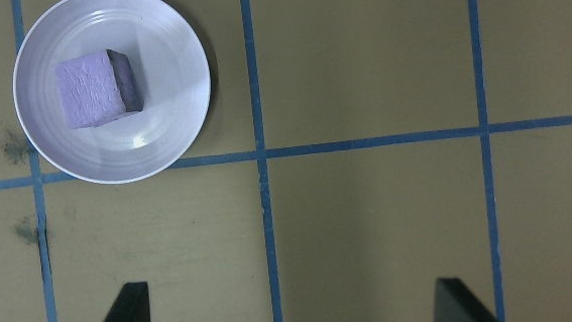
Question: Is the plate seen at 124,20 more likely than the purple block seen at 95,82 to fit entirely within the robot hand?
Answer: No

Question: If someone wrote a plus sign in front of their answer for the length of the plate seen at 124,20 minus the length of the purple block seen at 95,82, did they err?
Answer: No

